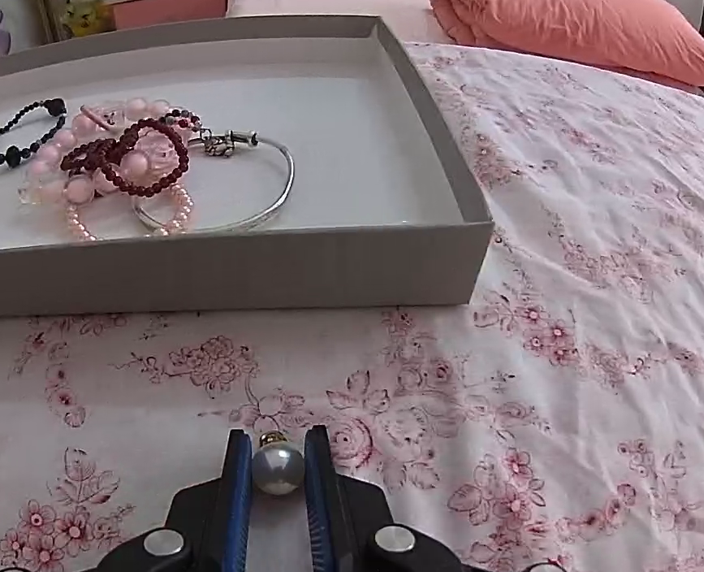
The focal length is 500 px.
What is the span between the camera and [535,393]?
0.143 metres

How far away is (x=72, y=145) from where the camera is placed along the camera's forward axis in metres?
0.208

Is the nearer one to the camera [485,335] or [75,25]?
[485,335]

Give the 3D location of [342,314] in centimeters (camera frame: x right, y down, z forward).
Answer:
(-0.3, 0.9, 15.9)

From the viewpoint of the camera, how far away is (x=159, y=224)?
174 mm

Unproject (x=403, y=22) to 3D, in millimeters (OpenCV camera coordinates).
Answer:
(164, -726, 1249)

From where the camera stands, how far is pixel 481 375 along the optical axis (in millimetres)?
146

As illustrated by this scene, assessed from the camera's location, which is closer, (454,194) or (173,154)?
(454,194)

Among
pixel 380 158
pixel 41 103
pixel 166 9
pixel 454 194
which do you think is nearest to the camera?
pixel 454 194

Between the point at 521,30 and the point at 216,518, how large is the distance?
110.3 centimetres

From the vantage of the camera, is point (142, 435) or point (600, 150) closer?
point (142, 435)

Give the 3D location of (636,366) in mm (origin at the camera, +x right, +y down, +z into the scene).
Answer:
(100, 26, 152)

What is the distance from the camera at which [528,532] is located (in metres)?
0.113

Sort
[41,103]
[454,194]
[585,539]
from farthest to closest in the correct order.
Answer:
[41,103] → [454,194] → [585,539]

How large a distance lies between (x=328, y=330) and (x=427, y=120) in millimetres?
103

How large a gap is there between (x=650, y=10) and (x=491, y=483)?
4.314ft

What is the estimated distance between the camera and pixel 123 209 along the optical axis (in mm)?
185

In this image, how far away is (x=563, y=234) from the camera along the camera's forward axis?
19.6 cm

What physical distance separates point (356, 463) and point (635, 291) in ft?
0.432

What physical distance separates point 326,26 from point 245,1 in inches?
52.46

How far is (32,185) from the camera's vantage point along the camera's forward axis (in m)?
0.186

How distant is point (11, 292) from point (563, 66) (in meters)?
0.392

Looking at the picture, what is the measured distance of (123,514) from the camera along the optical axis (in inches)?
4.25
